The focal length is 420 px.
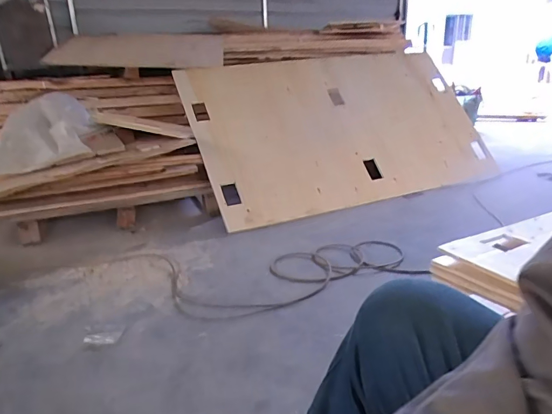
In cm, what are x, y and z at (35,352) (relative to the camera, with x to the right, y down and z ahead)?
(-72.9, 44.1, 127.3)

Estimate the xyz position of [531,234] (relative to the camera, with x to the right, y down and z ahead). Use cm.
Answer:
(88.5, 9.4, 145.4)

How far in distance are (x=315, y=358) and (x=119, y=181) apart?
140.1 cm

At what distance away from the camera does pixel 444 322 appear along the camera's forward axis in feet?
1.537

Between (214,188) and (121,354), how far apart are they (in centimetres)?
120.8

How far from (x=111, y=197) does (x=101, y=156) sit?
0.275 meters

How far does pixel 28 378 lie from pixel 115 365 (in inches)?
9.22

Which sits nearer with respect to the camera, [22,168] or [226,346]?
[226,346]

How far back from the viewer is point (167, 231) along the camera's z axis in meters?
2.195

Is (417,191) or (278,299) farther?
(417,191)

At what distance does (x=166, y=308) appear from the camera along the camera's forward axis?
58.49 inches

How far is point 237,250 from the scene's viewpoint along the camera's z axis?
188.2 centimetres

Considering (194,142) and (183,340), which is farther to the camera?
(194,142)

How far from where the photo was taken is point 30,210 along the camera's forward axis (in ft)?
6.650

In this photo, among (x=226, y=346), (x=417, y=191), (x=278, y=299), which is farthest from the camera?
(x=417, y=191)

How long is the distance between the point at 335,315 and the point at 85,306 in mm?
884

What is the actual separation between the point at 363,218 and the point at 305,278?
2.453ft

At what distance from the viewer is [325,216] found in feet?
7.569

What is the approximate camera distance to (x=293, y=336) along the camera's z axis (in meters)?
1.322

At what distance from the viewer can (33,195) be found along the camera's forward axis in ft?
6.403

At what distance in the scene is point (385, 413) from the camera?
481 mm

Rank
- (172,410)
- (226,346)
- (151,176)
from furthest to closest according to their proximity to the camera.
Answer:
(151,176) → (226,346) → (172,410)

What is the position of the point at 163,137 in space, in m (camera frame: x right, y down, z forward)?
(-0.594, -0.366, 2.216)
